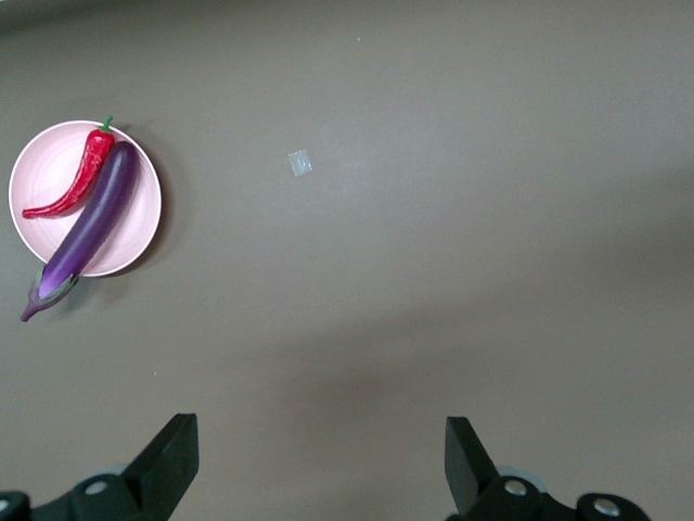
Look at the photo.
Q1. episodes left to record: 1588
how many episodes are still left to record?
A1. 1588 episodes

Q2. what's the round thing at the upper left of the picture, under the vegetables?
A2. it's a light pink plate.

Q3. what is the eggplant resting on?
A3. the eggplant is resting on a pink plate, with its stem end hanging over the edge.

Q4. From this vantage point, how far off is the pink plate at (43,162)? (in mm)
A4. 546 mm

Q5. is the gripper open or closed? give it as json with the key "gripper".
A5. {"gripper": "open"}

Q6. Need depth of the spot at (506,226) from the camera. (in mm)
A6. 543 mm

